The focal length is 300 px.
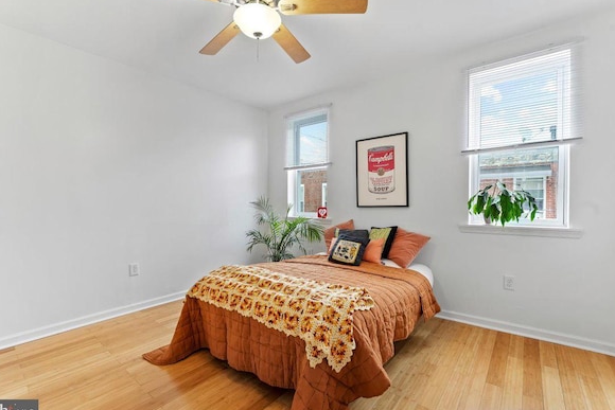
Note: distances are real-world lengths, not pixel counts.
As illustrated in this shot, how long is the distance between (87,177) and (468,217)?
3621 millimetres

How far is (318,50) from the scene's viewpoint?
2.74 meters

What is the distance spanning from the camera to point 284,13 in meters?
1.77

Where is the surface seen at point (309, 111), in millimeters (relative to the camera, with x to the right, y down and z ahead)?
(20, -1274, 4024)

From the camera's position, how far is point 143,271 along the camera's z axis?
3.20 m

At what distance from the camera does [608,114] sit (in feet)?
7.31

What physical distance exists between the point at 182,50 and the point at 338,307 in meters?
2.65

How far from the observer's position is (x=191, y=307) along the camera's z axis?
223 cm

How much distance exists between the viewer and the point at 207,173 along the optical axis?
3776 millimetres

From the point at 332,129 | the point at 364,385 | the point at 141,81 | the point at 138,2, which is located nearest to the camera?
the point at 364,385

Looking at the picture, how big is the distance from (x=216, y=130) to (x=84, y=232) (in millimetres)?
1882

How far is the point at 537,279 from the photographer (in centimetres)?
252

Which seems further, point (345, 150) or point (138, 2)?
point (345, 150)

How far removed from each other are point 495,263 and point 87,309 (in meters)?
3.78

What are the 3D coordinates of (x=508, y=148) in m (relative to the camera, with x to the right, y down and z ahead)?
(1.74, -0.49, 2.59)

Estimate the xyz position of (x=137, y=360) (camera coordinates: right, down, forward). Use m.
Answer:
(-1.23, 1.12, 2.16)

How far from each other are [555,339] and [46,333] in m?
4.21

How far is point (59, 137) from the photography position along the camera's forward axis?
2.61 meters

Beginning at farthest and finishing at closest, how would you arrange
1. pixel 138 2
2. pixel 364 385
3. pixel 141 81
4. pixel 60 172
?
pixel 141 81 > pixel 60 172 > pixel 138 2 > pixel 364 385

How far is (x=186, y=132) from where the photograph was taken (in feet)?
11.6

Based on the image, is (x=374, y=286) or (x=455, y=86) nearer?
(x=374, y=286)

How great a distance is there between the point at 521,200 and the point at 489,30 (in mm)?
1430

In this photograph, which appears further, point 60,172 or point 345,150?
point 345,150
